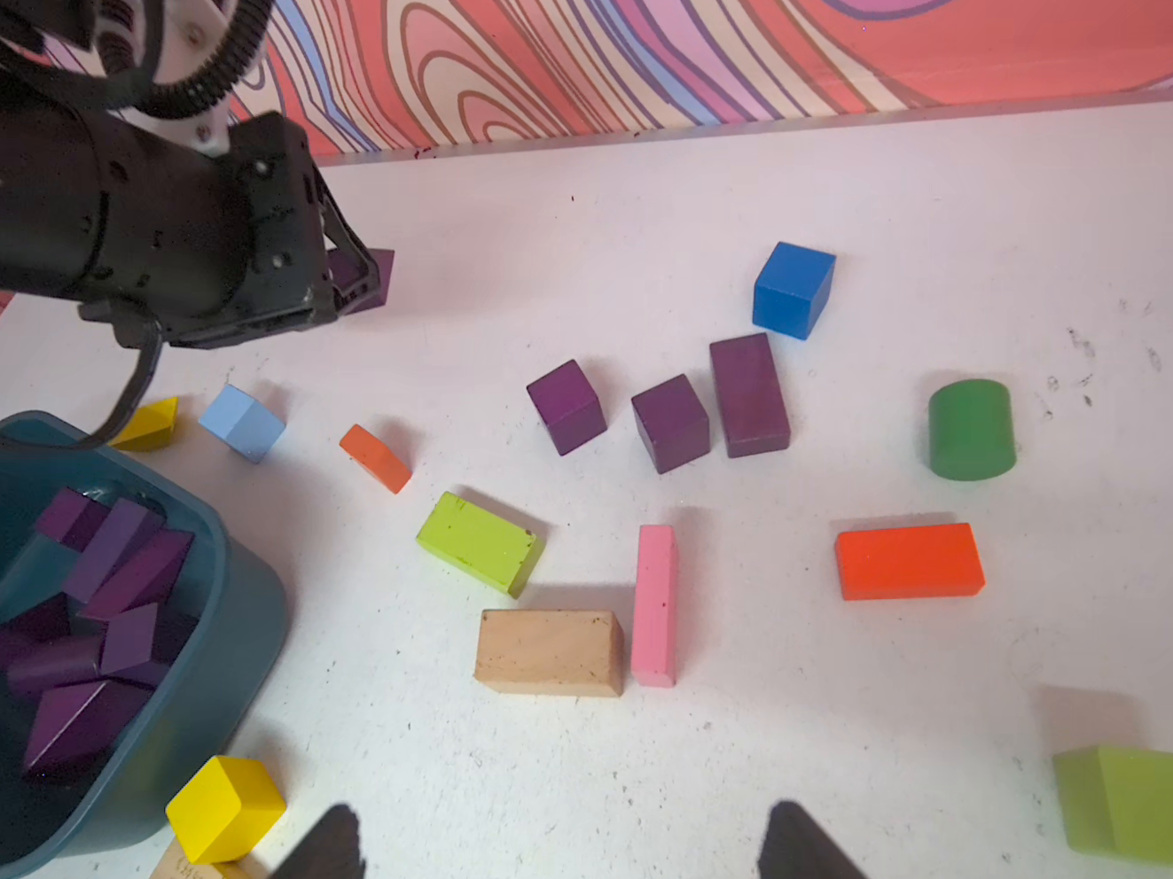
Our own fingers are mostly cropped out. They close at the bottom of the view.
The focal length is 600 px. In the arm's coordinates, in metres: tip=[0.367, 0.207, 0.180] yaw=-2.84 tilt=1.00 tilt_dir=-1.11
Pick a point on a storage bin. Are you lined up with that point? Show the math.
Storage bin: pixel (217, 668)
Where the gripper would land, going straight down: (662, 854)
Offset right in the image ≈ -0.193 m
Offset up in the image ≈ 0.069 m
Image right, in the arm's axes = (cos(yaw), sin(yaw)) = (cos(-2.84), sin(-2.84)) = (-0.955, -0.297)
Image up, in the arm's axes = (-sin(yaw), cos(yaw)) = (0.297, -0.955)
Move = offset right · image right + offset up · image up = -0.193 · (-0.955, -0.297) + 0.069 · (0.297, -0.955) = (0.205, -0.009) m
Goal = tip + move = (0.367, 0.207) + (0.205, -0.009) = (0.572, 0.198) m
Length of the move = √(0.205² + (-0.009)²) = 0.205 m
Lined up (within 0.02 m)? 0.205 ≥ 0.02, so no
